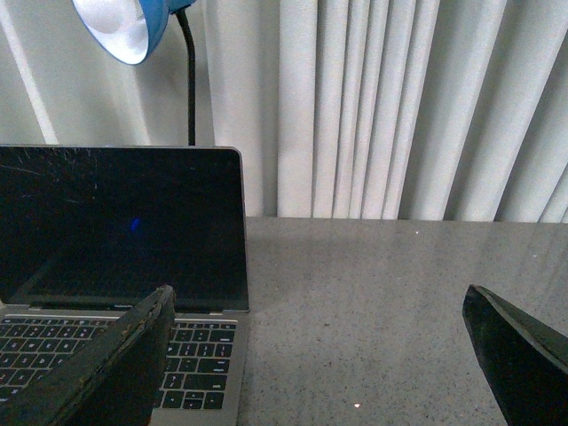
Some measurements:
### From the viewpoint of this shot, is point (148,282) under 900 mm away? Yes or no?
Yes

### From point (182,183), how far is point (264,149)?
Approx. 280 mm

### Okay, point (73,336) versus point (182,183): which one's closer to the camera?
Point (182,183)

### Find the depth of point (495,259).
Approx. 534 mm

### What's the distance from my viewpoint to point (416,255)?
Approx. 540 mm

